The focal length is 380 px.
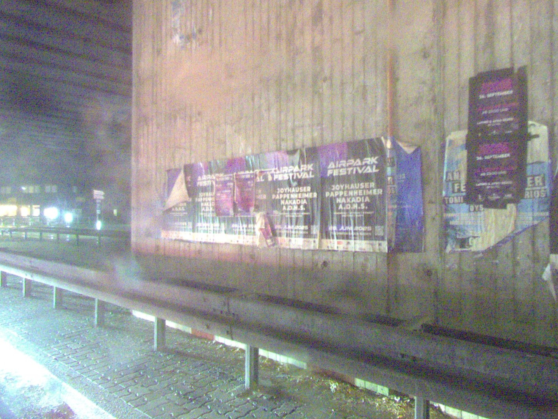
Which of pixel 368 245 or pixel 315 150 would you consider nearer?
pixel 368 245

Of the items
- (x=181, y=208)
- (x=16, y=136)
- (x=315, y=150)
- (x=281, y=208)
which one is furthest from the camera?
(x=16, y=136)

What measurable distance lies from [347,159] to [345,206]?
0.36m

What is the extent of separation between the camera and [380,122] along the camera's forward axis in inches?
109

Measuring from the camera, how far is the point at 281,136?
134 inches

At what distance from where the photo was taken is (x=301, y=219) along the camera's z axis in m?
3.21

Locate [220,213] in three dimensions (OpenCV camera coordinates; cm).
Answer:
(-60, 3, 390)

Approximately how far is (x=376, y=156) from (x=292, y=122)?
862 millimetres

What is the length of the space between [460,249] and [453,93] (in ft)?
3.22

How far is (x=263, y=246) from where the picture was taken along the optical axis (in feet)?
11.4

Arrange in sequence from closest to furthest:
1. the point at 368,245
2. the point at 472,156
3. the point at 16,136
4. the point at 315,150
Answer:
the point at 472,156 → the point at 368,245 → the point at 315,150 → the point at 16,136

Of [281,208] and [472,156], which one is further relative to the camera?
[281,208]

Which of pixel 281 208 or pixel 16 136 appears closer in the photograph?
pixel 281 208

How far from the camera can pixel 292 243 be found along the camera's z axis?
3298 mm

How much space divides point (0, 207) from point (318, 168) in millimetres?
72106

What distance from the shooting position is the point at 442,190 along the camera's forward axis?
2529 mm

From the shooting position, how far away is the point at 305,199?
319 cm

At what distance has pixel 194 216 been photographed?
420 centimetres

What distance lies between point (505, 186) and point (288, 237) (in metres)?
1.70

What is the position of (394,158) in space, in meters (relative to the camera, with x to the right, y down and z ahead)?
(0.83, -0.36, 2.71)

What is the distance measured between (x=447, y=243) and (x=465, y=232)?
0.47 ft

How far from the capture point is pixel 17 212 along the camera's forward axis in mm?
59057

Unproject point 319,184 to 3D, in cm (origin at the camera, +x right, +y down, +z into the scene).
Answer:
(34, -20, 313)
